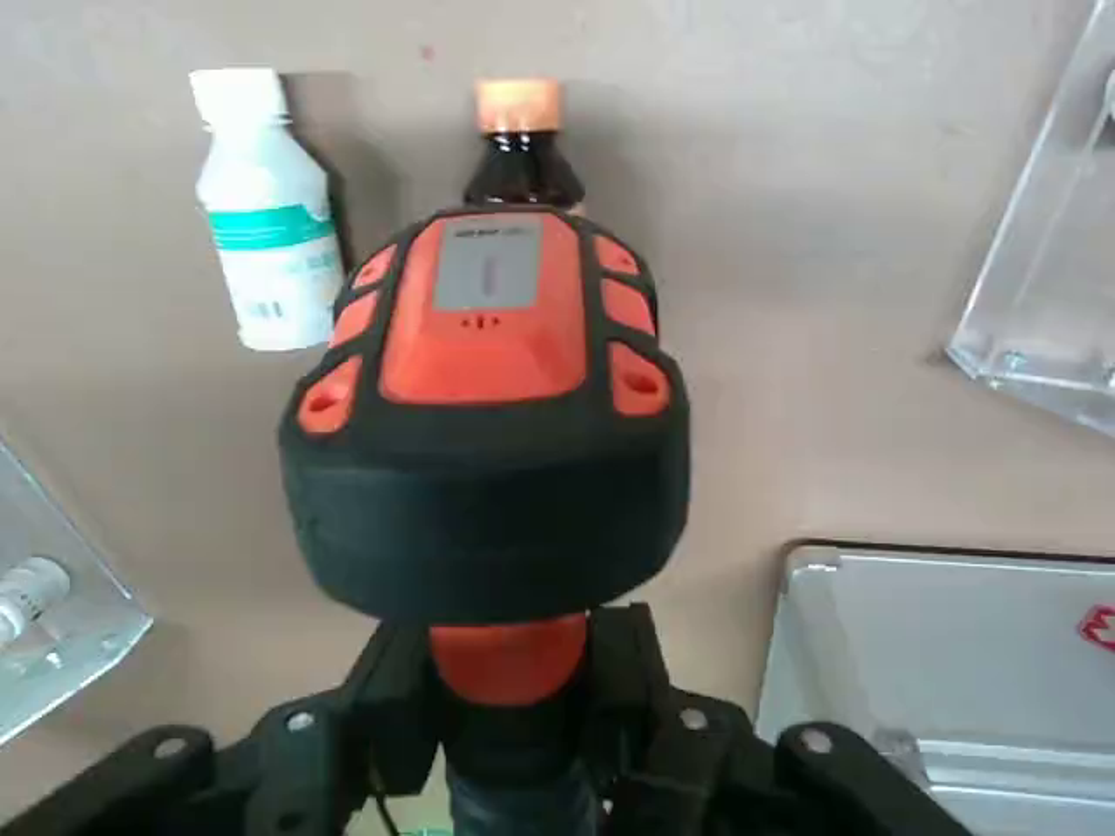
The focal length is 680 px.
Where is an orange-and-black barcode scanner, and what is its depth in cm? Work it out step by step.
Pixel: (485, 434)
Endpoints: (284, 416), (687, 416)
Size in the image = 687 − 284 = 403 px
Actual size ≈ 5.0 cm
Distance = focal length × actual size / size in the image = 680 × 5.0 / 403 = 8.4 cm
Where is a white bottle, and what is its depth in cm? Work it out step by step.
Pixel: (262, 187)
Endpoints: (241, 68), (291, 349)
Size in the image = √((291 − 241)² + (349 − 68)²) = 285 px
Actual size ≈ 9.8 cm
Distance = focal length × actual size / size in the image = 680 × 9.8 / 285 = 23.4 cm
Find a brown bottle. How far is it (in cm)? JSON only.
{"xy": [525, 169], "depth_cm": 23.0}
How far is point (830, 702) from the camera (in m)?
0.246
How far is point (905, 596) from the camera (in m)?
0.292
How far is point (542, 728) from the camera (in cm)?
11.4
